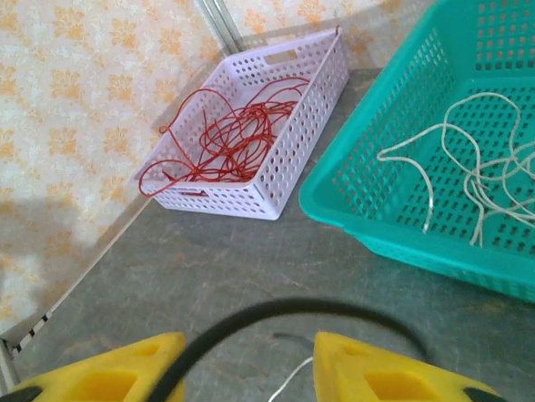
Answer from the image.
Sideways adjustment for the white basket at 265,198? With respect to the gripper tips, the lateral displacement of the white basket at 265,198 is 1.9 cm to the right.
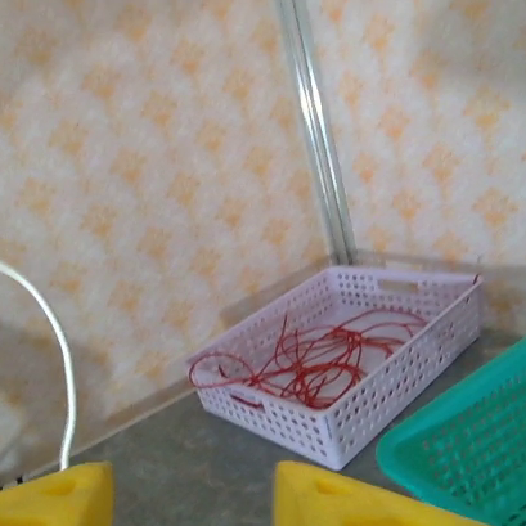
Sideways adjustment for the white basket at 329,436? With respect to the gripper tips, the lateral displacement of the white basket at 329,436 is 13.5 cm to the right.
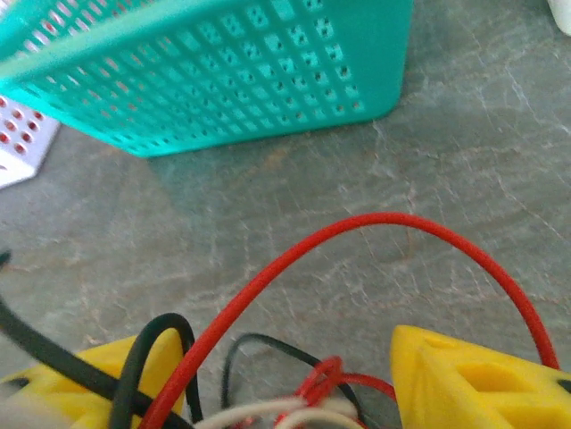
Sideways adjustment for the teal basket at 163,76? With respect to the gripper tips, the lateral displacement of the teal basket at 163,76 is 5.8 cm to the left.
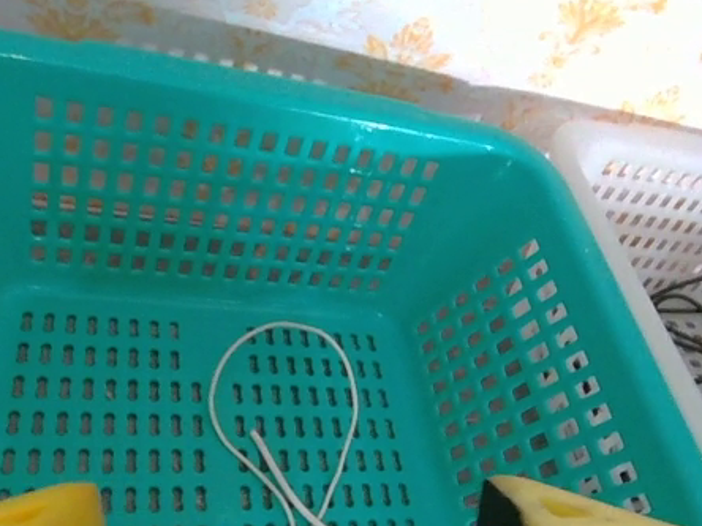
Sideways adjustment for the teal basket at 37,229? With respect to the gripper tips, the lateral displacement of the teal basket at 37,229 is 10.6 cm to the left.
